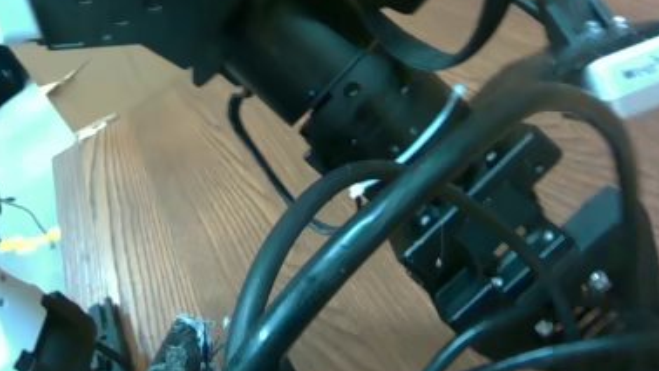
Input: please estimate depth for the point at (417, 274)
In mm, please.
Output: 205
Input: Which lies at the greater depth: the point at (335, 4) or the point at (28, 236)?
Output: point at (28, 236)
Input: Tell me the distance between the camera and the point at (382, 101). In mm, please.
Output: 214
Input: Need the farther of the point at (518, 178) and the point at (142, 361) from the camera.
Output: point at (142, 361)
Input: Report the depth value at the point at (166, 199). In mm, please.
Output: 717
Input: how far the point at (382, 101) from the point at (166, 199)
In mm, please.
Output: 556
